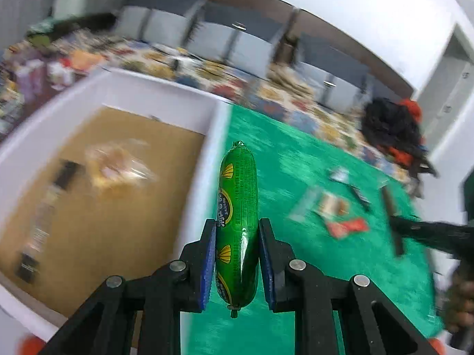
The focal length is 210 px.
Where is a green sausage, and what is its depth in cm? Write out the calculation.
Pixel: (238, 206)
Endpoints: (216, 228), (257, 229)
Span in the image = sqrt((257 - 216)**2 + (229 - 228)**2) = 41 px
Actual span ~ 2.1 cm
Distance from the camera = focal length * actual span / span in the image = 210 * 2.1 / 41 = 10.8 cm
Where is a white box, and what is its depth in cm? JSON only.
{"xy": [213, 127], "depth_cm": 35.8}
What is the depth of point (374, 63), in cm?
125.0
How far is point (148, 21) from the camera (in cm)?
104.1
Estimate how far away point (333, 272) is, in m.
0.345
